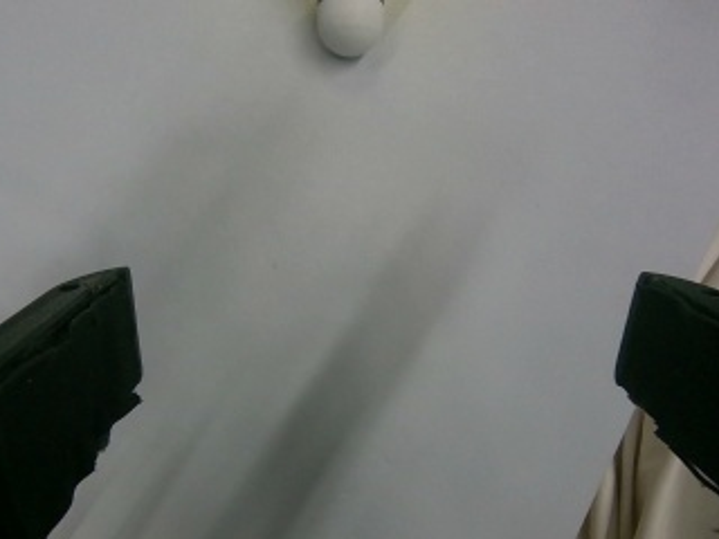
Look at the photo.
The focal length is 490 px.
Prompt: If you measured straight from pixel (1, 299) to the white cork at (351, 23) with a ruler, what would you get?
Response: 0.164m

Prompt: Give the depth of pixel (252, 254) relative to the camera.
Response: 0.185m

Prompt: Is pixel (1, 299) or is pixel (643, 263) the farther one from the camera?
Response: Pixel (643, 263)

Prompt: Estimate the camera's range to pixel (194, 288).
Response: 0.179m

Prompt: What's the spatial distance between pixel (194, 288) and pixel (437, 452)?
Response: 0.109m

Prompt: what is distance of pixel (48, 104) to the camera
Response: 0.184m

Prompt: i need the depth for the white cork at (351, 23)
Response: 0.185m

Prompt: From where this photo was taken, how far away is pixel (196, 340)?
Response: 0.175m

